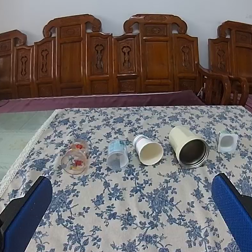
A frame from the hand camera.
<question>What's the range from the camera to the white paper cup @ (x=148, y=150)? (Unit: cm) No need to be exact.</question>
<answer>about 54 cm</answer>
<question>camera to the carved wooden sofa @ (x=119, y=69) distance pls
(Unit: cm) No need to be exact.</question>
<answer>about 156 cm</answer>
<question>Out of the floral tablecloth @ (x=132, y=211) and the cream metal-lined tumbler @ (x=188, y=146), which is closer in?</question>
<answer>the floral tablecloth</answer>
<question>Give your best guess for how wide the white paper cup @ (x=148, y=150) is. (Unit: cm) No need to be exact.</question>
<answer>about 9 cm</answer>
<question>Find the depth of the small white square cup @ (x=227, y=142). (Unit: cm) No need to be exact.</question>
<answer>about 58 cm</answer>
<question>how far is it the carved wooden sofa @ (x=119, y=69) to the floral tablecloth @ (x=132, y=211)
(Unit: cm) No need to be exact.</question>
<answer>about 131 cm</answer>
